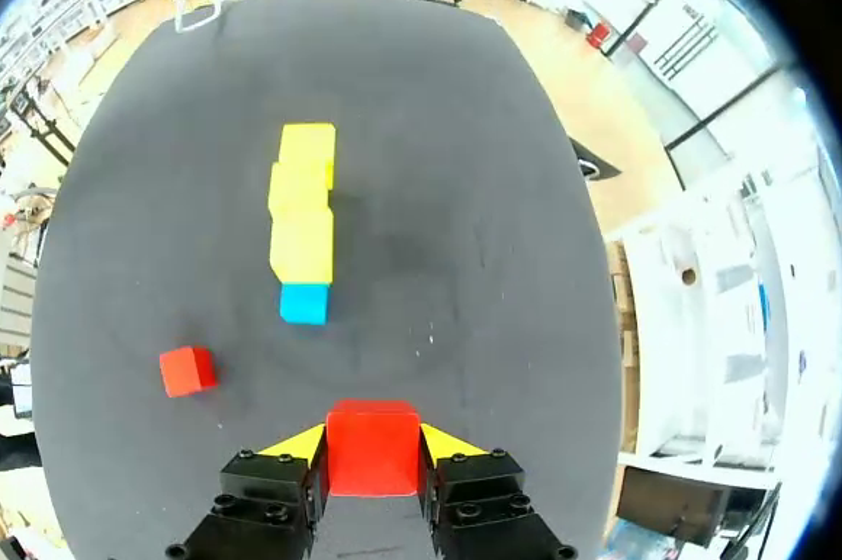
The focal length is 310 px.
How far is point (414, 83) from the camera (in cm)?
27.8
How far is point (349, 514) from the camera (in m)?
0.20
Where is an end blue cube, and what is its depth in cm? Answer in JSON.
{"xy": [305, 302], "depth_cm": 19.6}
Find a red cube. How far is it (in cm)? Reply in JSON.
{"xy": [189, 375], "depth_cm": 17.6}
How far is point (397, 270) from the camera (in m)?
0.24
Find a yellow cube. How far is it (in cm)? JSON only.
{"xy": [302, 237], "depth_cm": 14.3}
